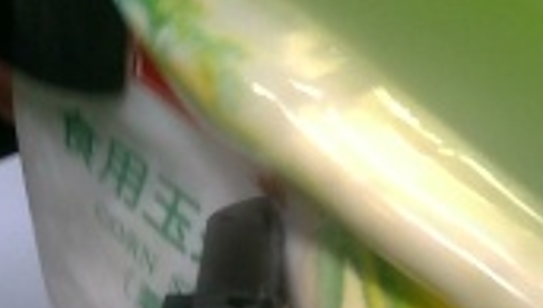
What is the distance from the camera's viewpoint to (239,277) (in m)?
0.08

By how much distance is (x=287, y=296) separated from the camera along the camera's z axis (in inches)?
3.24

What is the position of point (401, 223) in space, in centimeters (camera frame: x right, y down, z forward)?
(1.2, 0.6, 6.3)

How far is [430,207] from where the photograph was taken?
0.205ft

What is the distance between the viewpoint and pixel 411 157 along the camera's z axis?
65 millimetres

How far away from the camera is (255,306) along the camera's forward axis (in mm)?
76

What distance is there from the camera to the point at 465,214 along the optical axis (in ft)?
0.20

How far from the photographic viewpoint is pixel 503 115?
0.07 meters

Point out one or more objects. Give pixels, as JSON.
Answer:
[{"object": "bag", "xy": [535, 87]}]

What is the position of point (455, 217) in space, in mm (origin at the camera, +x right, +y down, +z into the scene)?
(16, 6, 62)

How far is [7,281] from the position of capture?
1.496ft
